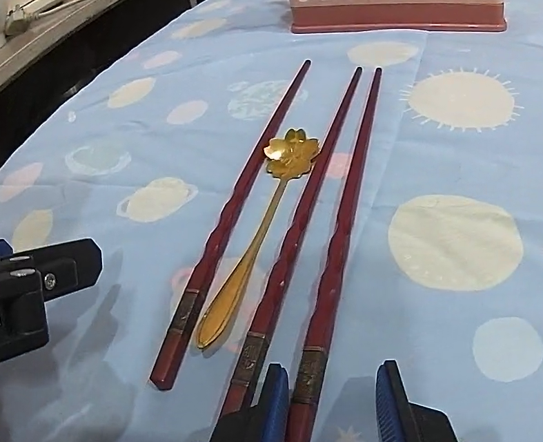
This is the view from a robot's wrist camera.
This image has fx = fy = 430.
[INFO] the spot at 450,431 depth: 7.7 cm
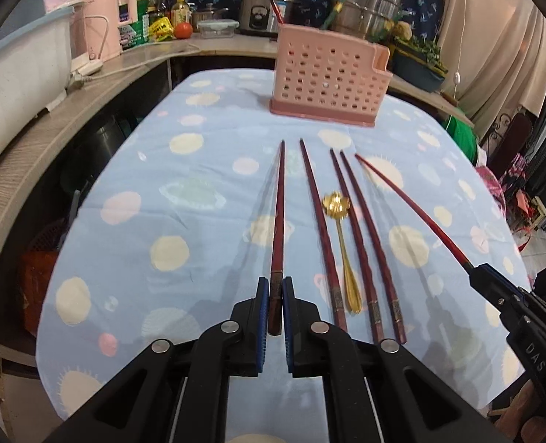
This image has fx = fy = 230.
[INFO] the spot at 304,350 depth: 6.8 cm
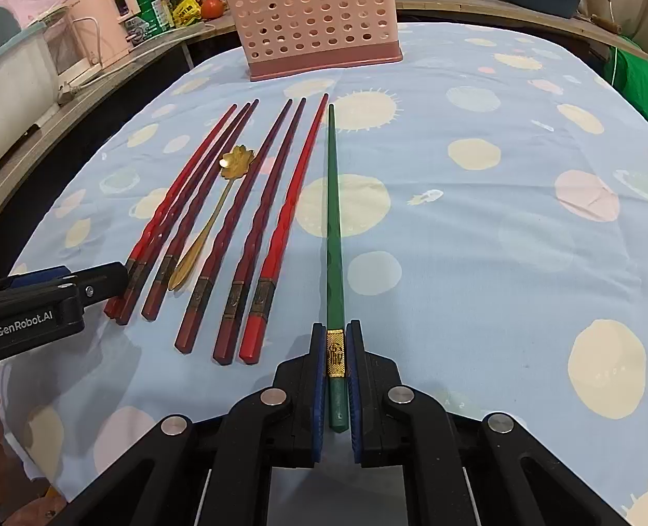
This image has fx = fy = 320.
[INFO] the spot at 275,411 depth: 7.0 cm
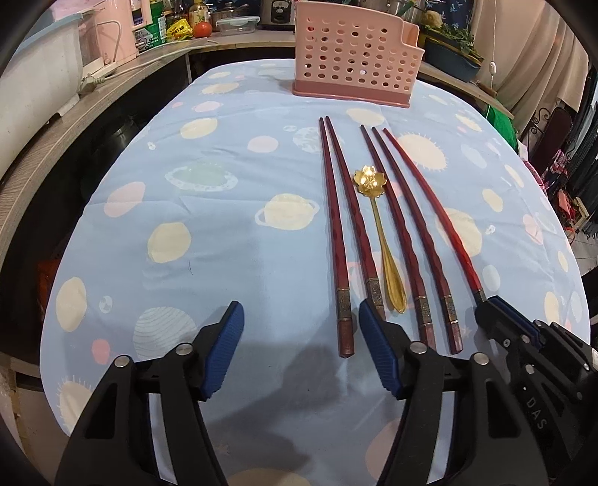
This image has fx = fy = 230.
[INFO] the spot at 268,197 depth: 17.0 cm
